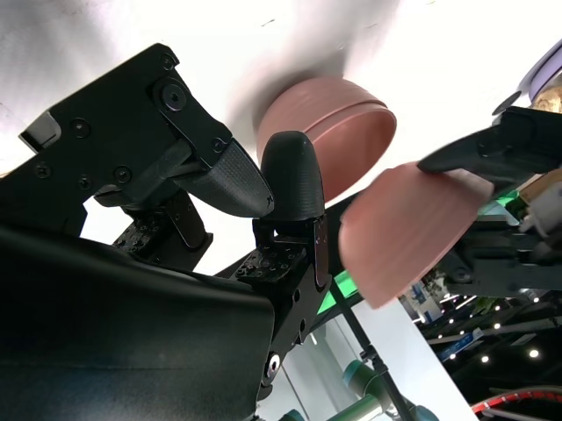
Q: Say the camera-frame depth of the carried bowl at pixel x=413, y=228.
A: 0.232 m
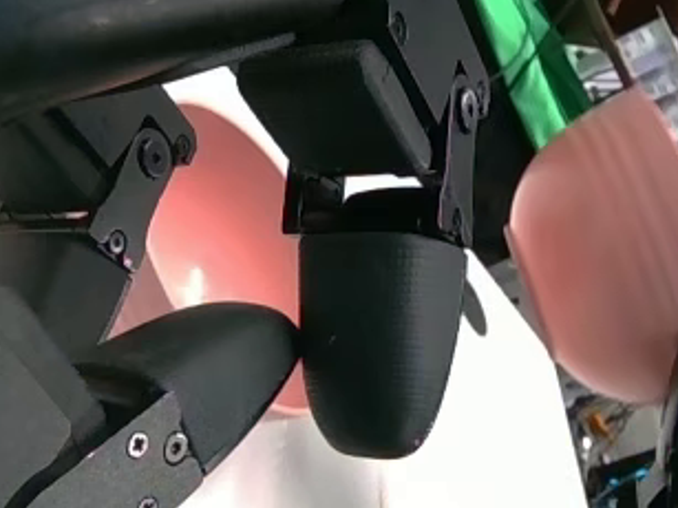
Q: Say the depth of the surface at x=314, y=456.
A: 0.402 m
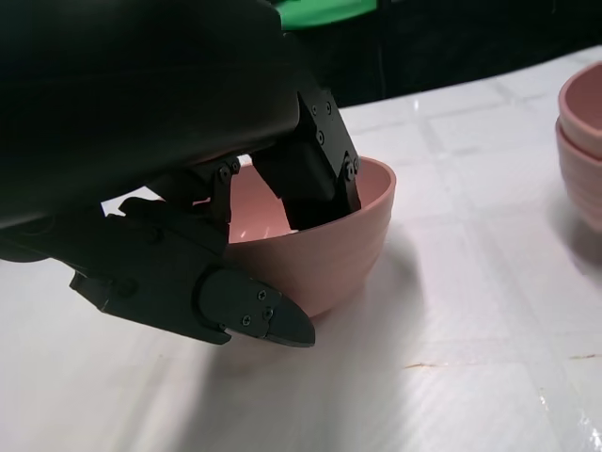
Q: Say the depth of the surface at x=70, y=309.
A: 0.255 m
